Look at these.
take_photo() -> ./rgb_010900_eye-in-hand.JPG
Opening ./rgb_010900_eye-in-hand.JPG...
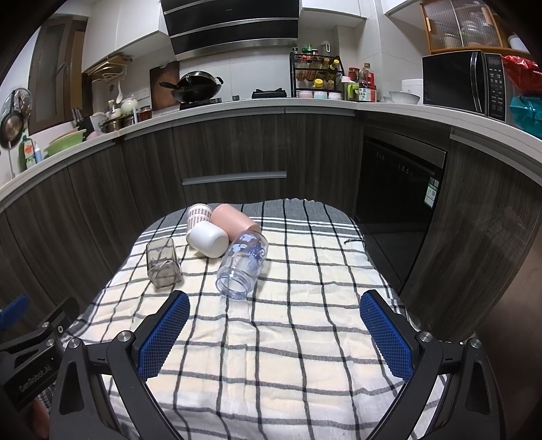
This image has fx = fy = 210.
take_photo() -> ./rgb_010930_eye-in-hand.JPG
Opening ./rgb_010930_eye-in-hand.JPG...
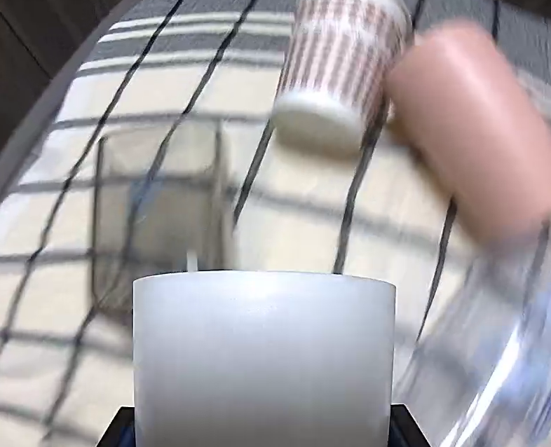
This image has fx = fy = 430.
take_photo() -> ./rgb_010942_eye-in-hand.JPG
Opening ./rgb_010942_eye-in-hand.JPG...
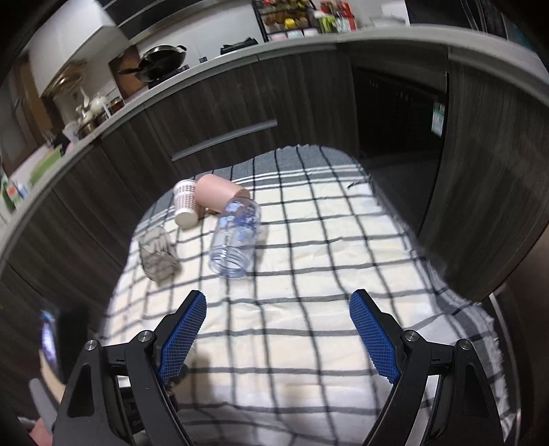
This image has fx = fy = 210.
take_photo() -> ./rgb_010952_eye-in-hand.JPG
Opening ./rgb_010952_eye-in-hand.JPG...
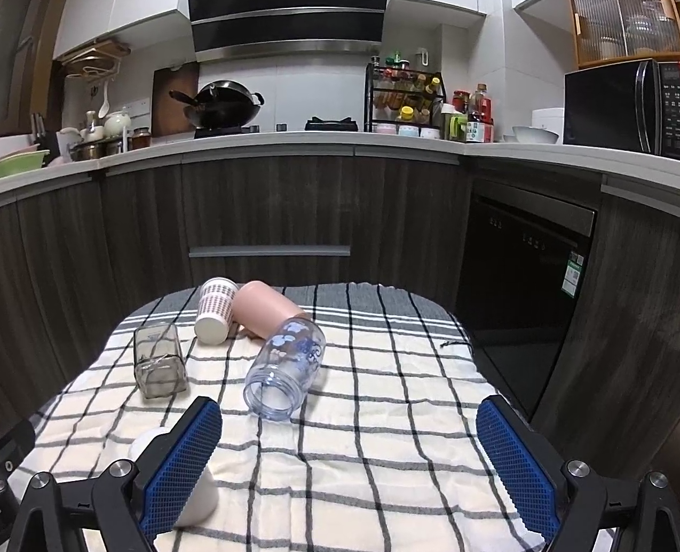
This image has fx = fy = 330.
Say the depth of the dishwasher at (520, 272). Roughly 74.2 cm
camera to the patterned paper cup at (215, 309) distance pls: Roughly 45.0 cm
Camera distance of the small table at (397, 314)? Roughly 55.4 cm
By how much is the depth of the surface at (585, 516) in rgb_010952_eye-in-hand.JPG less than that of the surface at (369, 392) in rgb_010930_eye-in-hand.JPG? 4.2 cm
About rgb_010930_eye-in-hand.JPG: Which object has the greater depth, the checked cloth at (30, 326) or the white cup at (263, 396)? The checked cloth
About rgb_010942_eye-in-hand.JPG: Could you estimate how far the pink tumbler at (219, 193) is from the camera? Roughly 39.0 cm
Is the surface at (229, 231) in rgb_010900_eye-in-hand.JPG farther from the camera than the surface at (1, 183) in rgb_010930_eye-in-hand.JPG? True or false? False
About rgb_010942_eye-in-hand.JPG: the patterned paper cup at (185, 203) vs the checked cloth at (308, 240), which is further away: The patterned paper cup
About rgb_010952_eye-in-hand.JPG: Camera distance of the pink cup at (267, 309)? Roughly 44.9 cm
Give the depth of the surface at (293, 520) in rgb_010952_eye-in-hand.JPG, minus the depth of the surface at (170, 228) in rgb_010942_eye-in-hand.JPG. -24.8 cm
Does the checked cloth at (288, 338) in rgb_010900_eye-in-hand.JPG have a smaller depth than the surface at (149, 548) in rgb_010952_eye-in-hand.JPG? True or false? False
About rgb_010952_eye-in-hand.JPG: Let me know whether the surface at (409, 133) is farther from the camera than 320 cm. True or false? False
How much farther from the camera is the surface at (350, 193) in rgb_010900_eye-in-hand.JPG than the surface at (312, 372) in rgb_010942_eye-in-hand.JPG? 93.3 cm
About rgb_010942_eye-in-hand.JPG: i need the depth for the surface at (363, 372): Roughly 18.6 cm
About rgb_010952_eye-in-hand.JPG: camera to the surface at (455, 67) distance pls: Roughly 128.2 cm
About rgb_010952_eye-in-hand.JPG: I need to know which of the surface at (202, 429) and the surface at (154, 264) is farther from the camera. The surface at (154, 264)
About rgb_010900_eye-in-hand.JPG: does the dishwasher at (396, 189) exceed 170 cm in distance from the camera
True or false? False
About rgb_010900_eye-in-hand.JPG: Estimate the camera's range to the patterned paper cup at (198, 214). Roughly 47.4 cm
